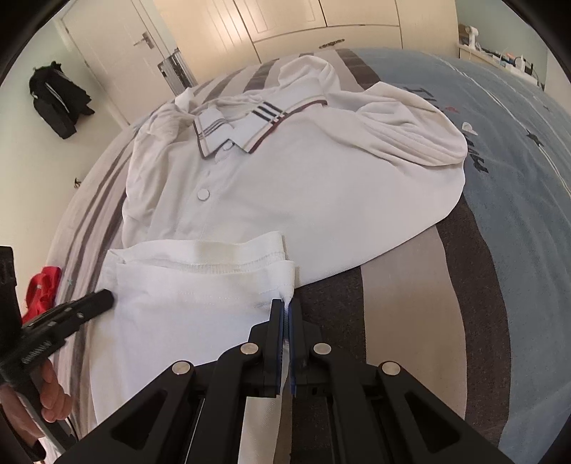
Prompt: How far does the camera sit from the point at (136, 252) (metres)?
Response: 0.170

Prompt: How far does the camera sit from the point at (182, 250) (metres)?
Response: 0.149

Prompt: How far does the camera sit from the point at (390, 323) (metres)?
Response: 0.108

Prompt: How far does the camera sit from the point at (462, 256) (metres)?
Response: 0.110

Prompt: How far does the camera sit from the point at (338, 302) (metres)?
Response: 0.124

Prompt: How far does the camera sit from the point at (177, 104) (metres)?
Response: 0.285

